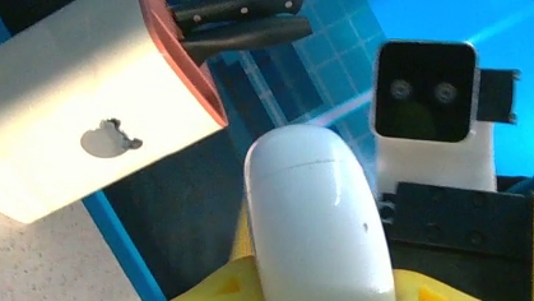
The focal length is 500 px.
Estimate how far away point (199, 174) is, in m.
0.636
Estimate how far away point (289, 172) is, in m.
0.077
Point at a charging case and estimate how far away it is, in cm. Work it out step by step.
Location: (311, 248)
Endpoints: (261, 280), (388, 248)
Apparent size = sqrt((388 - 261)^2 + (280 - 248)^2) = 131 px
Real size: about 1.9 cm
Depth = focal length * real size / apparent size = 500 * 1.9 / 131 = 7.3 cm
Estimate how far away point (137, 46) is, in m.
0.368
